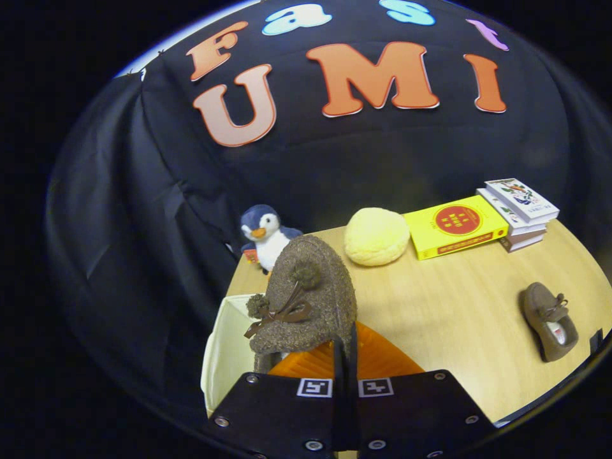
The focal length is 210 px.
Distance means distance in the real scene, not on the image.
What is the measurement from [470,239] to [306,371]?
50.9 centimetres

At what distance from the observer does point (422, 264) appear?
0.45 meters

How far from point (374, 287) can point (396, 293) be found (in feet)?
0.18

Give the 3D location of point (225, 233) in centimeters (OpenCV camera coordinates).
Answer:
(-37.6, 1.5, 93.1)

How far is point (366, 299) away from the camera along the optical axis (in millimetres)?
421

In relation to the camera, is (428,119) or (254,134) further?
(254,134)

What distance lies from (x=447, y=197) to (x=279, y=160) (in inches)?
24.28

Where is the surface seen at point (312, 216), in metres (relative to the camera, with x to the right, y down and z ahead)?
(0.022, -0.057, 0.796)

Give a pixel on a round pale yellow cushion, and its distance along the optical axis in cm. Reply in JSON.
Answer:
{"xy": [377, 236], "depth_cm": 44.1}

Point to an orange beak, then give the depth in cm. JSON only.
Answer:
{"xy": [258, 233], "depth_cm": 50.5}

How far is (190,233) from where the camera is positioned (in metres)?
0.82

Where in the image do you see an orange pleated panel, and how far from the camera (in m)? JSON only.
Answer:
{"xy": [373, 360], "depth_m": 0.080}

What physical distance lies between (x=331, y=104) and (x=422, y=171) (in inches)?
15.20

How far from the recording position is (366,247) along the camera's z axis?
0.45 metres

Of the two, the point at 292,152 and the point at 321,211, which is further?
the point at 321,211

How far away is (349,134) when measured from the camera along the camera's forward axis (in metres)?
0.57

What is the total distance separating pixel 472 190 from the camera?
22.95 inches

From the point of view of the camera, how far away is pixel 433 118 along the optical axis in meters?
0.47

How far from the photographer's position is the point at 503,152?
459 mm

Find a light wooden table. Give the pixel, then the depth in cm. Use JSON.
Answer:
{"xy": [443, 306], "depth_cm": 33.1}

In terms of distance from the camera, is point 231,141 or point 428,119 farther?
point 231,141
